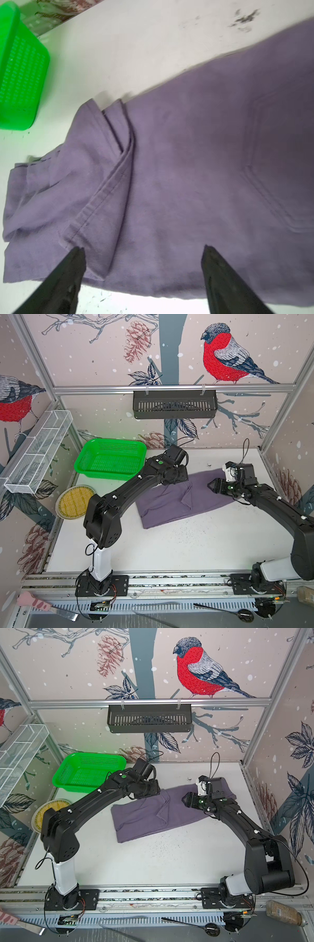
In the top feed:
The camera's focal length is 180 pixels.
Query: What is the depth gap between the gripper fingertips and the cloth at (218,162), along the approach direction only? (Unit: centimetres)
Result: ~11.1 cm
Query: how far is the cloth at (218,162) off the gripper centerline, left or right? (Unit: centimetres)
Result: right by 8.4 cm
